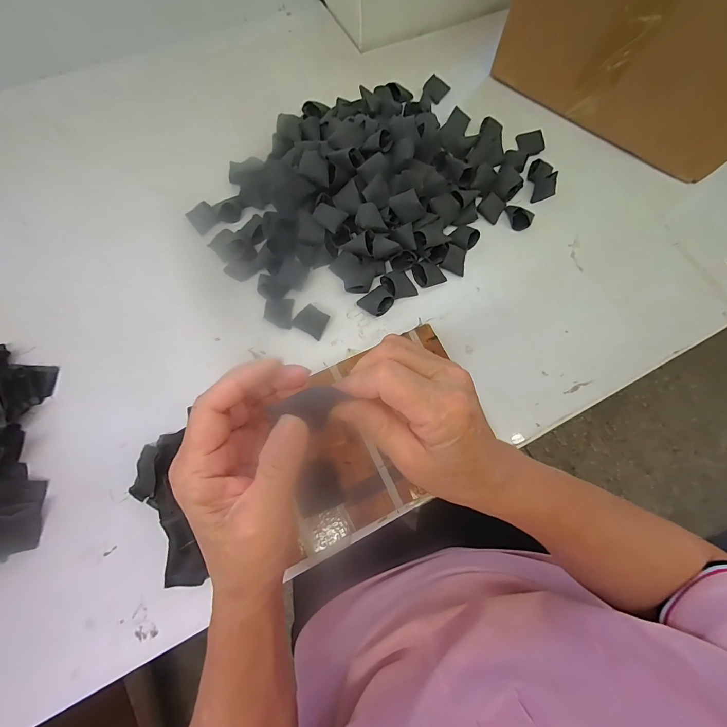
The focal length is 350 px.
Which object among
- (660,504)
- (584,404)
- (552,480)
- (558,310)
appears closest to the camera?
(552,480)

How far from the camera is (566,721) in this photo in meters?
0.181

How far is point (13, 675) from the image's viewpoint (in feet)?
1.110

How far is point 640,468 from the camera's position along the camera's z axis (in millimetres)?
1143

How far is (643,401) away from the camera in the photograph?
4.045 feet

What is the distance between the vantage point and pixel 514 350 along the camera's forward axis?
0.450 metres

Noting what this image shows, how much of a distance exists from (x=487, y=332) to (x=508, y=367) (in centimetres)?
5.2

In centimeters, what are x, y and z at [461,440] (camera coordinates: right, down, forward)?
(4.8, 3.8, 17.0)

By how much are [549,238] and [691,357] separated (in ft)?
3.845

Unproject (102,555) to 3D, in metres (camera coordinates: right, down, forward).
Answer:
(-0.276, 0.202, 0.365)

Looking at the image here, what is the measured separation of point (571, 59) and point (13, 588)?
966 millimetres

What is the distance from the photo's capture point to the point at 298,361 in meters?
0.434

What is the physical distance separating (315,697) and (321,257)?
47.9cm

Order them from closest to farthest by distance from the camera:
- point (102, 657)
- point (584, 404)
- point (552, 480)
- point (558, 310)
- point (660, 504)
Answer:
point (552, 480), point (102, 657), point (584, 404), point (558, 310), point (660, 504)

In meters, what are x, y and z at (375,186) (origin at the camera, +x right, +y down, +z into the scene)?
(0.016, -0.232, 0.454)

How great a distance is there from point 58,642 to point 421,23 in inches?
41.02

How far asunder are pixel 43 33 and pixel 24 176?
34.4 cm

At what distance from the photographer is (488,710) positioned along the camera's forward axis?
20.1cm

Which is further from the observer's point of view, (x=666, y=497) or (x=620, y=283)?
(x=666, y=497)

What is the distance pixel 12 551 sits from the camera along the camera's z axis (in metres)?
0.360

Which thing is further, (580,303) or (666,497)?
(666,497)

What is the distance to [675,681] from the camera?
7.12 inches

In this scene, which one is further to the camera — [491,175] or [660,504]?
[660,504]
